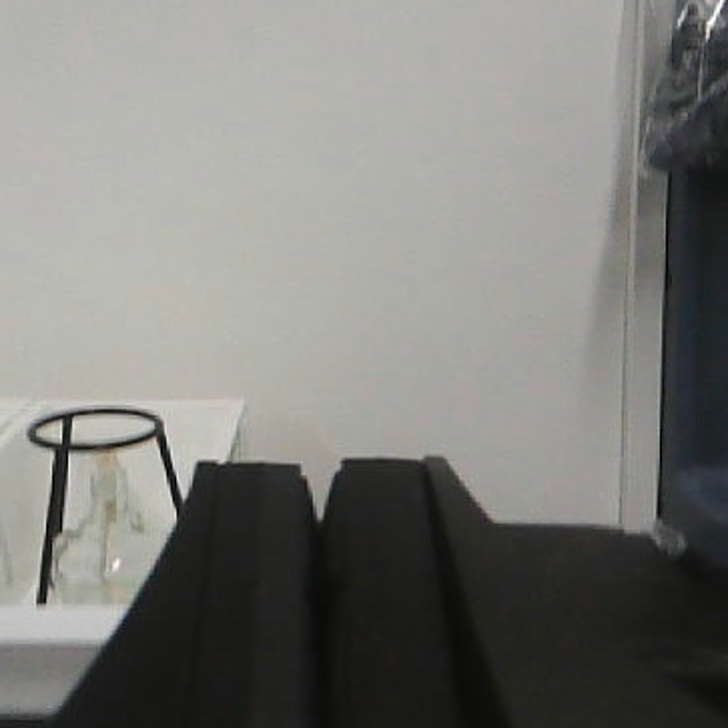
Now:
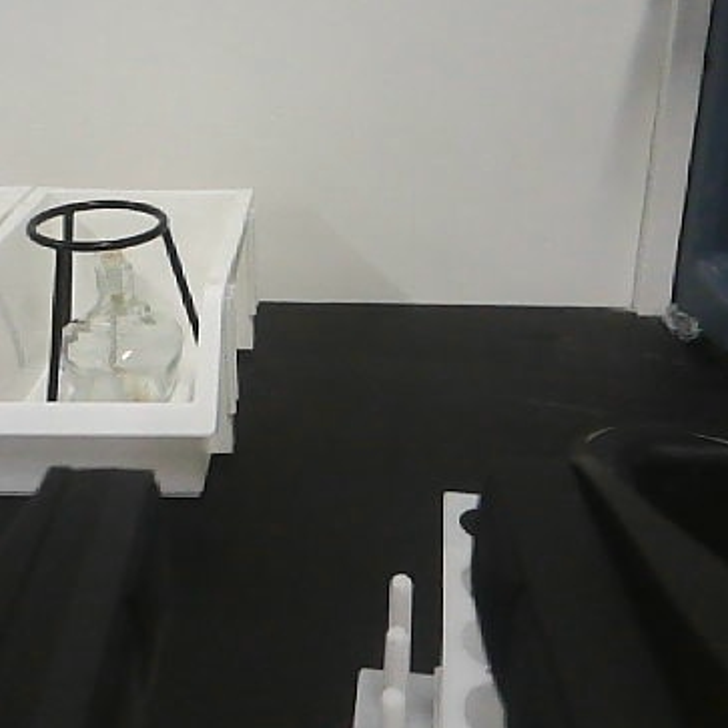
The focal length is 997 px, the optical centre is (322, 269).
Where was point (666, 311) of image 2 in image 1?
[653, 527]
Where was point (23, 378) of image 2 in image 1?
[10, 594]
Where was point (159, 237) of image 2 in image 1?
[154, 441]
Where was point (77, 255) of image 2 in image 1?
[74, 460]
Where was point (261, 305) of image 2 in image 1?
hidden
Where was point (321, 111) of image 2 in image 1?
[311, 327]
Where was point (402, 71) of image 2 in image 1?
[385, 289]
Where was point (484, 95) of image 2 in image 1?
[463, 311]
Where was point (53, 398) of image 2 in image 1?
[43, 603]
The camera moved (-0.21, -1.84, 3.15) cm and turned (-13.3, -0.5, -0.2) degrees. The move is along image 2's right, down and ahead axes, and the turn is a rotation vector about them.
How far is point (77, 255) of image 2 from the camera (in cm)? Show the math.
In image 1: (74, 460)
Lens distortion: small
Corrected for the turn = (74, 460) rotated by (13.3, 0.5, 0.2) degrees = (87, 225)
Parallax in y = 225 − 255 = -30 px
Pixels from centre = 225 − 269 = -44 px
Depth = (focal length × move down − pixels from centre × move ahead) ÷ parallax = (997 × (-1.84) − (-44) × 3.15) ÷ (-30) = (-1834.48 − (-138.6)) ÷ (-30) = -1695.88 ÷ (-30) = 56.5 cm
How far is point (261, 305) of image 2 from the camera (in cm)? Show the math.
In image 1: hidden, so can't triangulate
Estimated depth ≈ 77.9 cm
